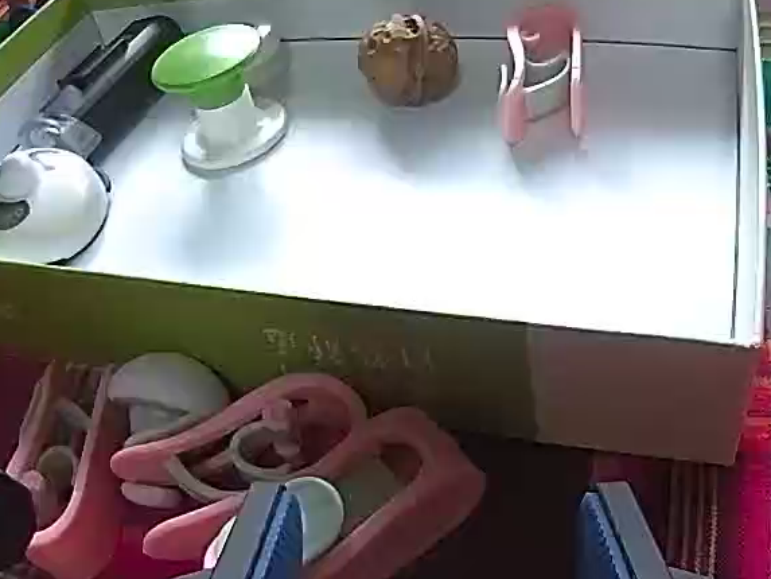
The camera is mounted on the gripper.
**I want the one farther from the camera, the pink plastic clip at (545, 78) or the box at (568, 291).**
pink plastic clip

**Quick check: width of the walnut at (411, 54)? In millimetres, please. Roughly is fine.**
28

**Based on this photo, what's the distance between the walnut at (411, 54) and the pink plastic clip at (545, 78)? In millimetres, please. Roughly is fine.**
38

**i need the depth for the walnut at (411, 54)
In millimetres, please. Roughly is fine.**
224

